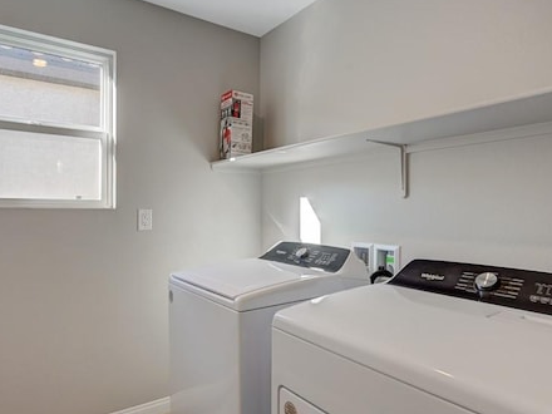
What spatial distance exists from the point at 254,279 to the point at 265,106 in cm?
149

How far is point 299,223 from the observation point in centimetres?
224

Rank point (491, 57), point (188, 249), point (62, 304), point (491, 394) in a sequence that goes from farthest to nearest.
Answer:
point (188, 249) > point (62, 304) > point (491, 57) > point (491, 394)

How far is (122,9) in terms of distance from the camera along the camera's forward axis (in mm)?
2072

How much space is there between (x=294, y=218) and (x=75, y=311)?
130 cm

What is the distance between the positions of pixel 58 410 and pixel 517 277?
7.08 feet

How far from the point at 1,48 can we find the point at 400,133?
1936 millimetres

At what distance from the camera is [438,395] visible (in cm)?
66

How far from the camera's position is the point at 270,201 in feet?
8.18

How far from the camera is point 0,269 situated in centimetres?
175

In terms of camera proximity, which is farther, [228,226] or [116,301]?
[228,226]

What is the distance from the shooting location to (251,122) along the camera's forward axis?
2358 millimetres

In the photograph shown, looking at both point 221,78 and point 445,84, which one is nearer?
point 445,84

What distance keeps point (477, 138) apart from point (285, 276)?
0.90 meters

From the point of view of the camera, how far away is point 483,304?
105cm

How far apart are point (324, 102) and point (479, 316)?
1461 mm

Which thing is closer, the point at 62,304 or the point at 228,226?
the point at 62,304

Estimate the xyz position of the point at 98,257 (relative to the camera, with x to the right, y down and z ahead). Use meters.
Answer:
(-0.96, 0.27, 1.99)

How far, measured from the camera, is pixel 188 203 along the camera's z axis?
2291mm

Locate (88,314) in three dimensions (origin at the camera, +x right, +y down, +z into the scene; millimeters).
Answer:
(-1001, 572, 1962)

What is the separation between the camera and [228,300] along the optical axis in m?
1.28

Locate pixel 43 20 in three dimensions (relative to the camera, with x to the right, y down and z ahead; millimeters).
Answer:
(-1171, -937, 1859)

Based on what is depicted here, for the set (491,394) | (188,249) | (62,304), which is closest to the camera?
(491,394)
